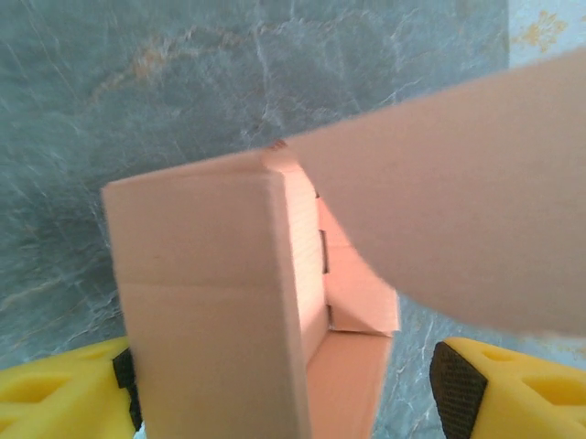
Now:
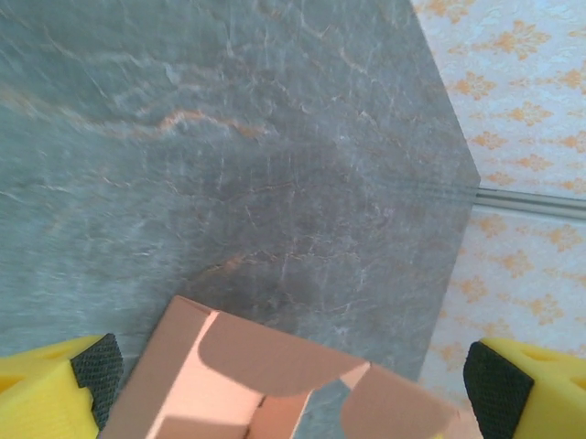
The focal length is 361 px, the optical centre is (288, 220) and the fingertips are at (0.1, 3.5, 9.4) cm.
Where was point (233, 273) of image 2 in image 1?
[163, 82]
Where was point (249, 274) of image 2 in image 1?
[199, 77]
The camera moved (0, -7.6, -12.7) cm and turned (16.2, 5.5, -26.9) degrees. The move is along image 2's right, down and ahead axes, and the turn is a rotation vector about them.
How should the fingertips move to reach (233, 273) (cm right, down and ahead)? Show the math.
In image 1: (163, 82)
Lens distortion: small
Without the rotation = (163, 82) rotated by (-16.2, -5.5, 26.9) degrees = (186, 139)
Disparity in y = 139 − 273 = -134 px
Pixels from centre = 139 − 220 = -81 px
Depth = (focal length × move down − pixels from centre × move ahead) / disparity = (361 × (-7.6) − (-81) × (-12.7)) / (-134) = (-2743.6 − 1028.7) / (-134) = -3772.3 / (-134) = 28.2 cm
Right of the camera = (x − centre x) × depth / focal length = (233 − 288) × 28.2 / 361 = -4.3 cm
Down from the camera = (y − centre y) × depth / focal length = (273 − 220) × 28.2 / 361 = 4.1 cm
From the fingertips = (right, down, depth) − fingertips = (-4.3, 4.1, 28.2) − (0.1, 3.5, 9.4) = (-4.4, 0.6, 18.8) cm
Would closing now pinch that exact spot? no
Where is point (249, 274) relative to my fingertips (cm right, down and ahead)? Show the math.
In image 1: (199, 77)
Lens distortion: small
Without the rotation = (199, 77) rotated by (-16.2, -5.5, 26.9) degrees = (219, 151)
Disparity in y = 151 − 274 = -123 px
Pixels from centre = 151 − 220 = -69 px
Depth = (focal length × move down − pixels from centre × move ahead) / disparity = (361 × (-7.6) − (-69) × (-12.7)) / (-123) = (-2743.6 − 876.3) / (-123) = -3619.9 / (-123) = 29.4 cm
Right of the camera = (x − centre x) × depth / focal length = (249 − 288) × 29.4 / 361 = -3.2 cm
Down from the camera = (y − centre y) × depth / focal length = (274 − 220) × 29.4 / 361 = 4.4 cm
From the fingertips = (right, down, depth) − fingertips = (-3.2, 4.4, 29.4) − (0.1, 3.5, 9.4) = (-3.3, 0.9, 20.0) cm
Would closing now pinch that exact spot? no
